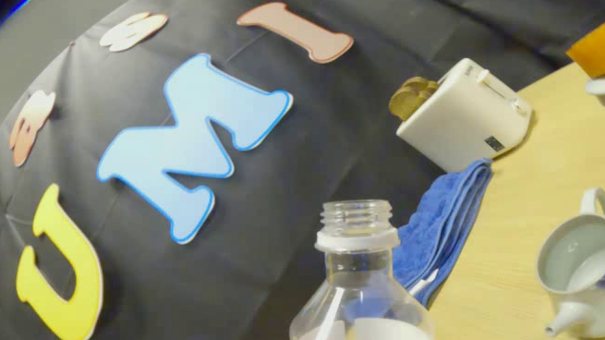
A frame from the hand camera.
Would you say the point at <195, 158> is behind the folded blue towel at <444, 229>, depth-wise, from the camera's view? Answer: Yes
From the camera's point of view, is the point at <335, 137> or the white toaster at <465, 115> farther away? Answer: The point at <335, 137>
Is the point at <253, 27> more in the foreground than the point at <239, 284>? Answer: No
Pick the farther one: the point at <443, 27> or the point at <507, 48>. Answer: The point at <443, 27>
Given 54 centimeters, is the point at <288, 32> nearer the camera than that? Answer: No
